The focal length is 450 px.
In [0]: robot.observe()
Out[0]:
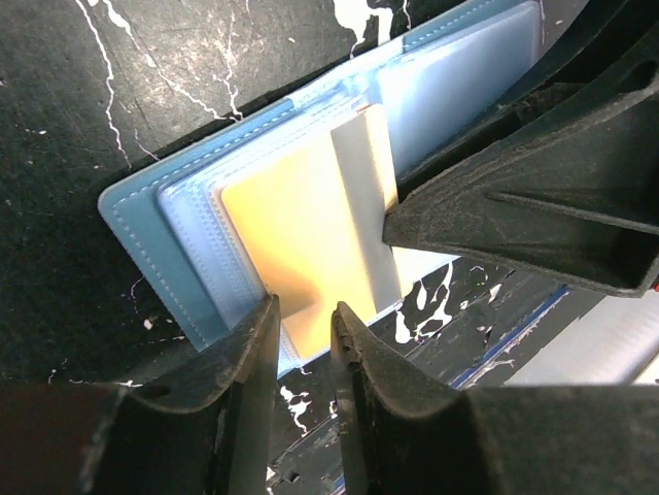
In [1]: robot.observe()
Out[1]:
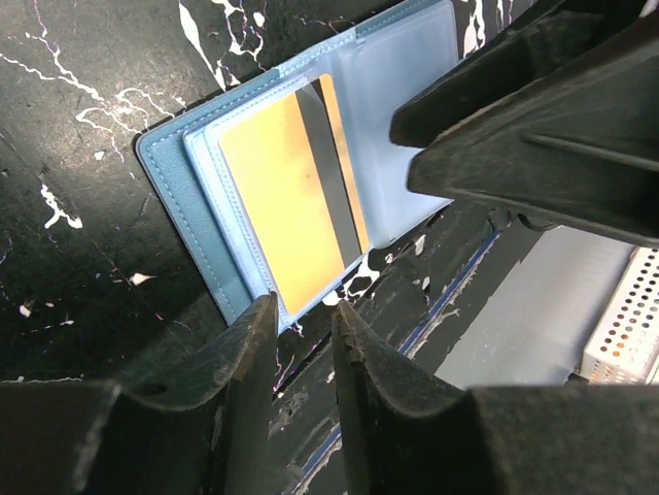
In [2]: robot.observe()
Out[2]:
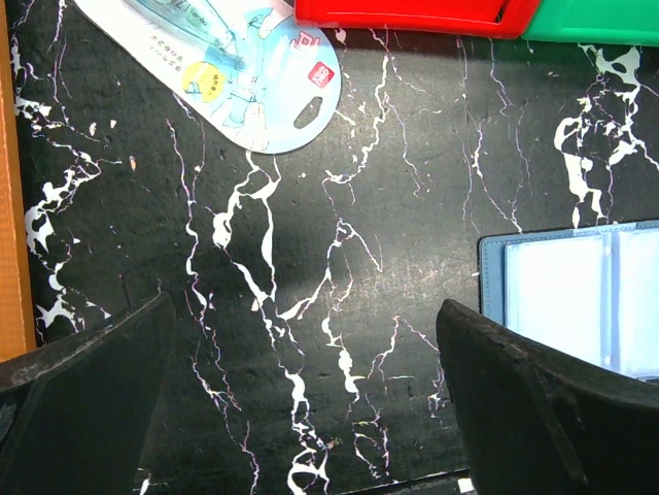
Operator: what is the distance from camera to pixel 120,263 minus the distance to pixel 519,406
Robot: ~16.3cm
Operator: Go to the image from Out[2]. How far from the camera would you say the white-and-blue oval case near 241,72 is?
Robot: ~24.8cm
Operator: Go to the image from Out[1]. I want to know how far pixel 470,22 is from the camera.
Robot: ~24.1cm
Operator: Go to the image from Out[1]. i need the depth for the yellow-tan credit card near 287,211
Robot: ~17.9cm
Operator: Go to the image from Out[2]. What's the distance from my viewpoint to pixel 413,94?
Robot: ~26.3cm
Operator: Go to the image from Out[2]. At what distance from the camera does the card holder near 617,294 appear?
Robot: ~28.8cm
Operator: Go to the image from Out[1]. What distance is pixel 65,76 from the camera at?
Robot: ~11.7cm
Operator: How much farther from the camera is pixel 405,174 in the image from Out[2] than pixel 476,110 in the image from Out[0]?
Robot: 10.2cm
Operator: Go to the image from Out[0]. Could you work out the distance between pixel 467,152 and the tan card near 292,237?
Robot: ~6.6cm
